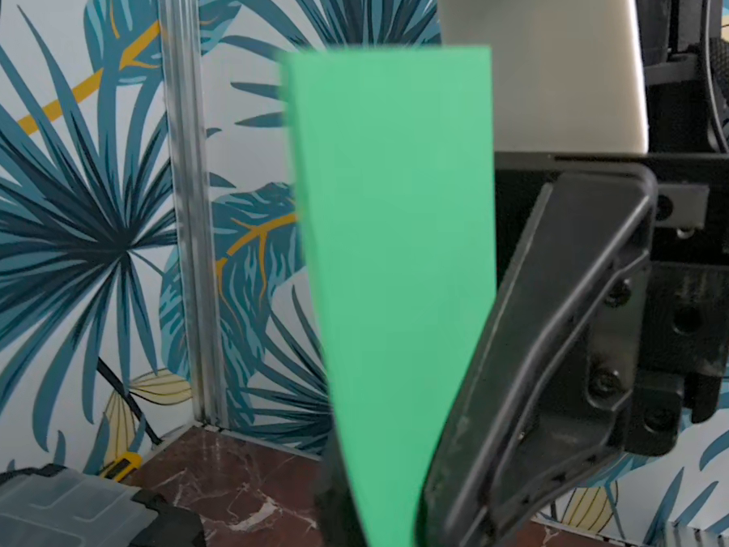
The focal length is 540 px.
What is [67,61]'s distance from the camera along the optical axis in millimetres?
683

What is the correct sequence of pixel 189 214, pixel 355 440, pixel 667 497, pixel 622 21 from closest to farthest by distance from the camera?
1. pixel 355 440
2. pixel 622 21
3. pixel 667 497
4. pixel 189 214

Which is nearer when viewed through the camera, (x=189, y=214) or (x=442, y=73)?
(x=442, y=73)

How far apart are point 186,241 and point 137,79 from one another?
207 millimetres

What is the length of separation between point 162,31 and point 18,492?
1.800 feet

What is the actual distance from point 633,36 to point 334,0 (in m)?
0.644

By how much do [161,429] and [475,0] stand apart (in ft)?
2.861

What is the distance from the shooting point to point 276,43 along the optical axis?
748mm

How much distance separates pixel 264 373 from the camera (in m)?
0.903

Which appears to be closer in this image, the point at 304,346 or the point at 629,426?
the point at 629,426

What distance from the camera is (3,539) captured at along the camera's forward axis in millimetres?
428

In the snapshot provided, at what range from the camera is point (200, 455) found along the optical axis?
2.690 ft

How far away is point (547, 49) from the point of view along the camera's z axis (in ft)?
0.394

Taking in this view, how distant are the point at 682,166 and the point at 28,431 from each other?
749 mm

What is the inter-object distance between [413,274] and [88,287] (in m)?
0.748

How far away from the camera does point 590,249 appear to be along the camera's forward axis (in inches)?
3.80

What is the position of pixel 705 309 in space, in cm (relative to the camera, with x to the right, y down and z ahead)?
(8.0, 0.8, 11.6)

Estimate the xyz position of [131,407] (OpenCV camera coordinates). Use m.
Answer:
(-0.319, 0.182, 0.821)

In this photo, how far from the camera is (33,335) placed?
0.680 m

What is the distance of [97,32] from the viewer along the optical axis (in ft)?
2.331

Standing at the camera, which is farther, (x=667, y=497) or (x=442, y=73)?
(x=667, y=497)

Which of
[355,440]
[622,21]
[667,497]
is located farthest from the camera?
[667,497]

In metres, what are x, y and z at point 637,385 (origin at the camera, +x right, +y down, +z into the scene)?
(0.068, 0.026, 0.124)
